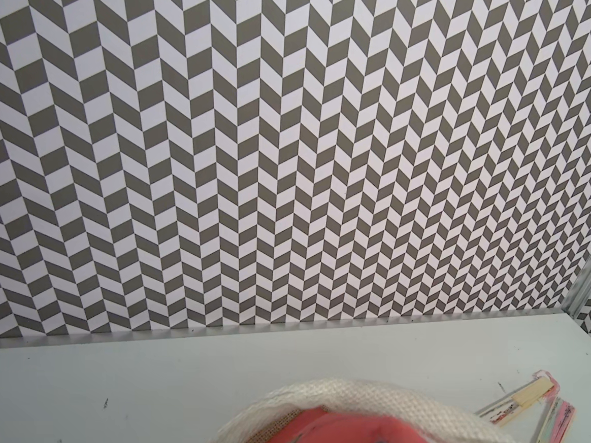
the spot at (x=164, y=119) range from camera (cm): 44.0
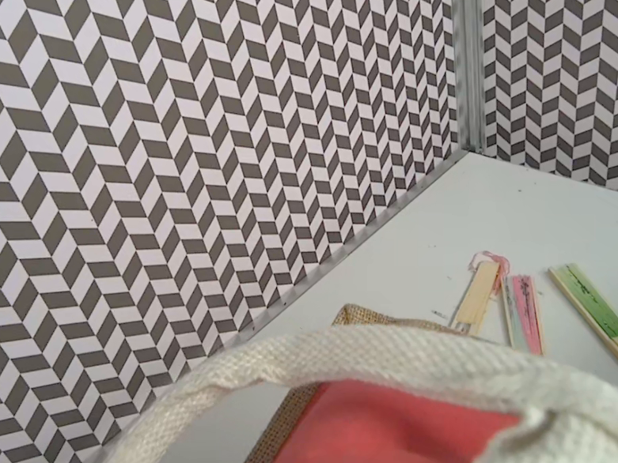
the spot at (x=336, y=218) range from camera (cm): 76.7
